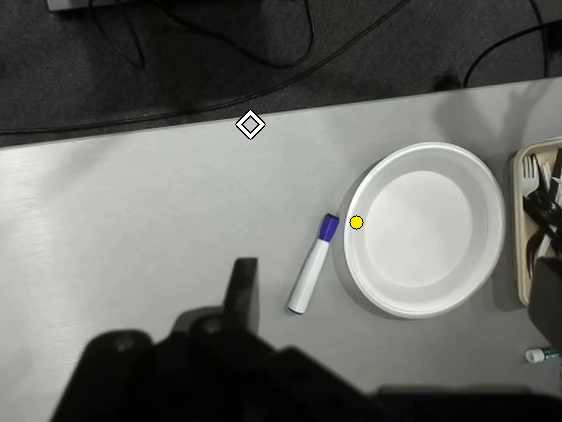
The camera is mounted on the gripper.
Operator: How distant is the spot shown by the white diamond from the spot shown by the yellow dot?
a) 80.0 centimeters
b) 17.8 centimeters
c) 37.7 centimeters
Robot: b
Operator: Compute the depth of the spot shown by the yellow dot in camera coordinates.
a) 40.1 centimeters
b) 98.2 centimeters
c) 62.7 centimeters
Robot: c
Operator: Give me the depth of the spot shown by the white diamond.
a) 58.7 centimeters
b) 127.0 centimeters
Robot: a
